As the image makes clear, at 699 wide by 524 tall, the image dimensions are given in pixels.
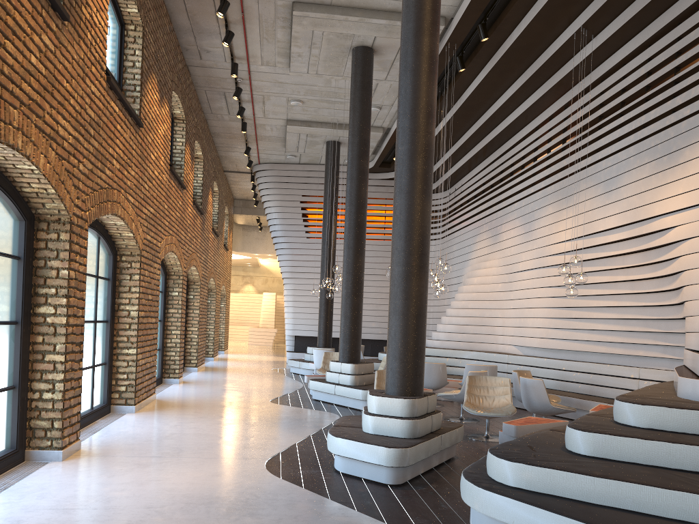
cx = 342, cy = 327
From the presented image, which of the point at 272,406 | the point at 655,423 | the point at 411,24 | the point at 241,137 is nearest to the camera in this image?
the point at 655,423

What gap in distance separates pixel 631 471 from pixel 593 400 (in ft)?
19.1

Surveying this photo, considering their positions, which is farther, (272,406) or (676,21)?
(272,406)

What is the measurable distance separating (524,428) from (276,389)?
6.26 meters

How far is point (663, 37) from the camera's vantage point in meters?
7.63

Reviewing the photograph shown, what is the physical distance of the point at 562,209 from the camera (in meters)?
10.0

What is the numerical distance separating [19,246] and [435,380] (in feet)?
22.6

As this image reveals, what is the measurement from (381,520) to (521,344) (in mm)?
7883

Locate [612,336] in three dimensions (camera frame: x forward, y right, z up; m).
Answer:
(9.26, 4.16, -0.14)

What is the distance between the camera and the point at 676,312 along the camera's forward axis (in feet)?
25.6

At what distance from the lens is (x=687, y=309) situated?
269 inches

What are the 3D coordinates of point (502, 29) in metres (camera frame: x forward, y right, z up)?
(9.17, 2.44, 4.53)

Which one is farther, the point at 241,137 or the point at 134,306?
the point at 241,137

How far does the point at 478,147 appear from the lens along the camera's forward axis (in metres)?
13.6

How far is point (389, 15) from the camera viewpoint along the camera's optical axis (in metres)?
9.16

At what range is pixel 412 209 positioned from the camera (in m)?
5.67

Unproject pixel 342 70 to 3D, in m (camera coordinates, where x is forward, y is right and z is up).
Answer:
(11.05, 0.00, 4.71)

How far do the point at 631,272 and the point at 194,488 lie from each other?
6.76 meters

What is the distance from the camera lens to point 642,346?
8826 millimetres

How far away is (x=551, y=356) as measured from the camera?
35.1ft

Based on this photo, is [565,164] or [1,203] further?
[565,164]

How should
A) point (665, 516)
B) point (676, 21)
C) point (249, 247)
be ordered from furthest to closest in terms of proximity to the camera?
point (249, 247), point (676, 21), point (665, 516)

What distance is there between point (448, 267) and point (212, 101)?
711 cm
